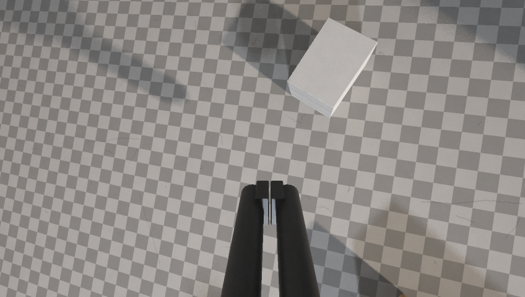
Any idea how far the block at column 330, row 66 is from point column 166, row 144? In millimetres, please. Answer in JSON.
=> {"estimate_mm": 145}
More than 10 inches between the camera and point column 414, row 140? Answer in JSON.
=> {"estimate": false}
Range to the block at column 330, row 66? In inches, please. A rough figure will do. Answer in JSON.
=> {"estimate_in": 6}
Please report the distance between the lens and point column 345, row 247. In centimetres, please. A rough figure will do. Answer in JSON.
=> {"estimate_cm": 17}
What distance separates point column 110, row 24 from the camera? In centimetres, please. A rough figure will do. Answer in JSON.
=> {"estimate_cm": 22}
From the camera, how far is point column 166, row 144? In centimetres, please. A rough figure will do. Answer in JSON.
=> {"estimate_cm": 20}
